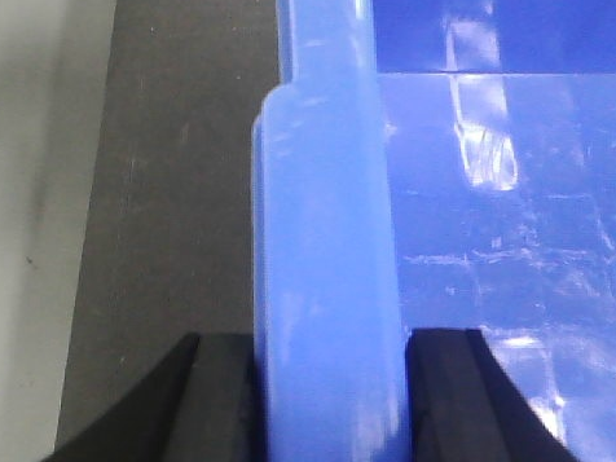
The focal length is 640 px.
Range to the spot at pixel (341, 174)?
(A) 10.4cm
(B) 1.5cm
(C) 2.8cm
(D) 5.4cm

(A) 10.4cm

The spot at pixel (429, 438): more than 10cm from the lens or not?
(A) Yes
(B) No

(B) No

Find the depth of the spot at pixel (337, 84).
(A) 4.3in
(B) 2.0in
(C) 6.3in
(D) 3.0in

(A) 4.3in

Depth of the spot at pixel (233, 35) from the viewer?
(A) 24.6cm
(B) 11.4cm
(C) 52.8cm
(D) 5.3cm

(C) 52.8cm

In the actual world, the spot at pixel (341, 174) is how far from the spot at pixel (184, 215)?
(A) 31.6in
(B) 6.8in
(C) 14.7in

(C) 14.7in

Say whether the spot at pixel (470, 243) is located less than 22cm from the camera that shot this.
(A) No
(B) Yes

(A) No

